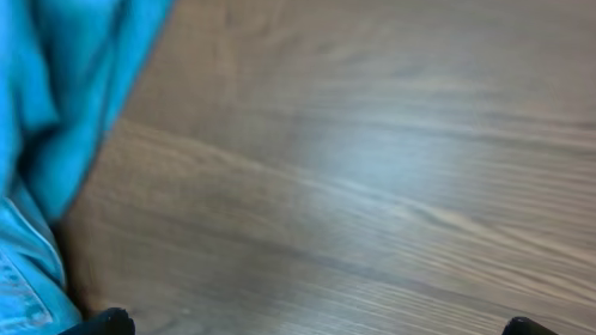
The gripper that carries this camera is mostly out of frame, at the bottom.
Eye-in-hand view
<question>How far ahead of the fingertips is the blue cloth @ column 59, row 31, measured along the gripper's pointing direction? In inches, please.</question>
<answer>10.3 inches</answer>
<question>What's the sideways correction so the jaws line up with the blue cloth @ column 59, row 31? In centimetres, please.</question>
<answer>20.7 centimetres left</answer>
